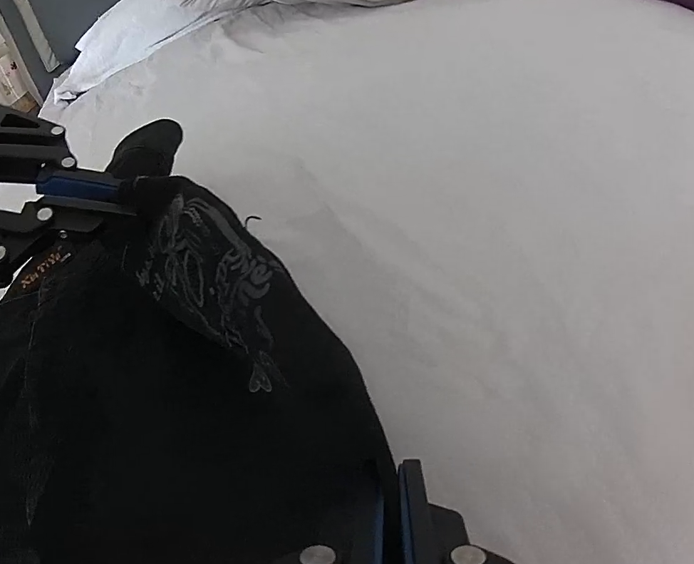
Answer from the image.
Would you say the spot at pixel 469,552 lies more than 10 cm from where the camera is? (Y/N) N.
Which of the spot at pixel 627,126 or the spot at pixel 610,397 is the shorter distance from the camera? The spot at pixel 610,397.
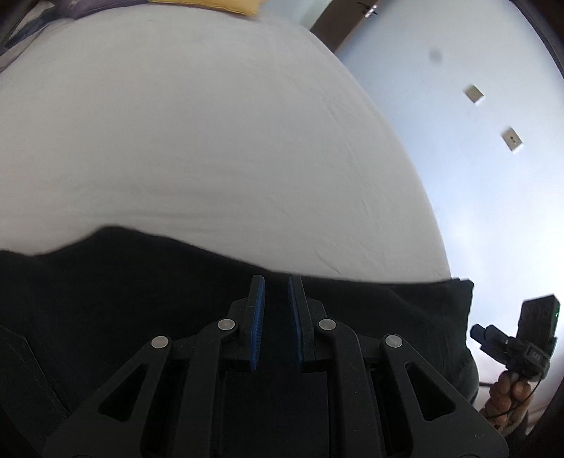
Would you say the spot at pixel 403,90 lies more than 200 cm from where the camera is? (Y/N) N.
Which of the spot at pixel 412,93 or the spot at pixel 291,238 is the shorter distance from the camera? The spot at pixel 291,238.
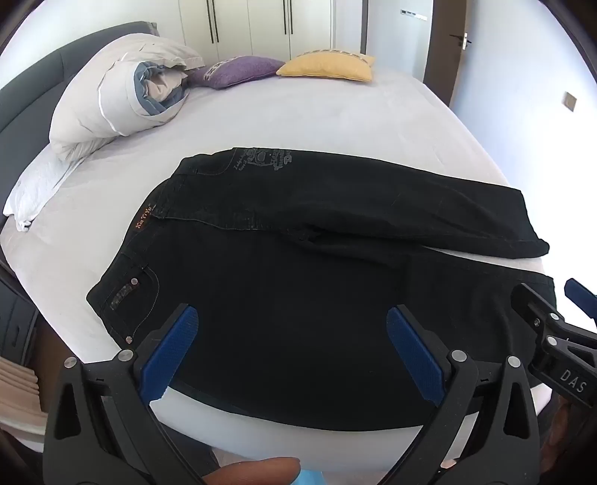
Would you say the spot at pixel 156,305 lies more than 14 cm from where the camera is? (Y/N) Y.
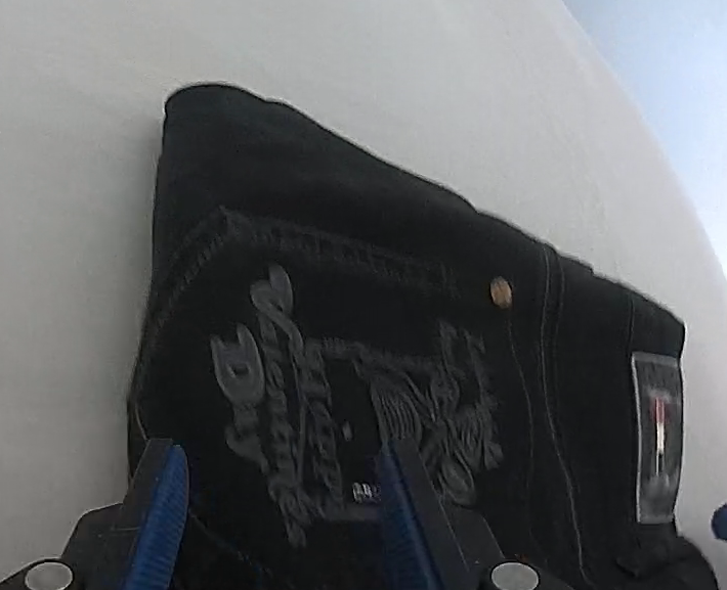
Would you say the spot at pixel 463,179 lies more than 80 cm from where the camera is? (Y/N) N.
